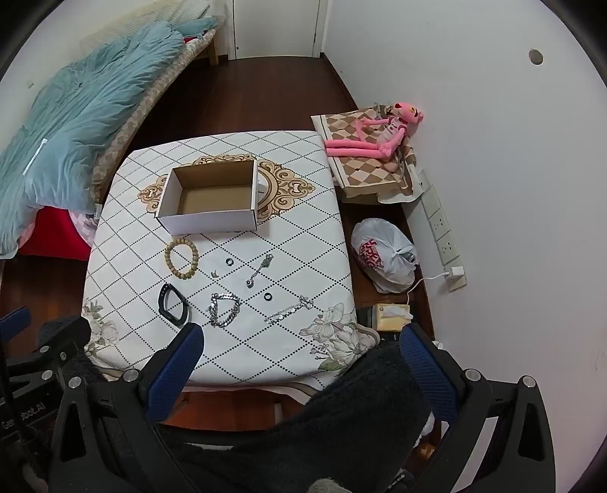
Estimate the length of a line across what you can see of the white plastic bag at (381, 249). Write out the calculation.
Physical span ~ 30.9 cm
Endpoints: (361, 220), (409, 287)
Apparent span = sqrt((409 - 361)**2 + (287 - 220)**2) = 82 px
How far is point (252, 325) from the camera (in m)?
0.363
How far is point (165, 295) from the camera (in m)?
0.364
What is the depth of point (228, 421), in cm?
62.6
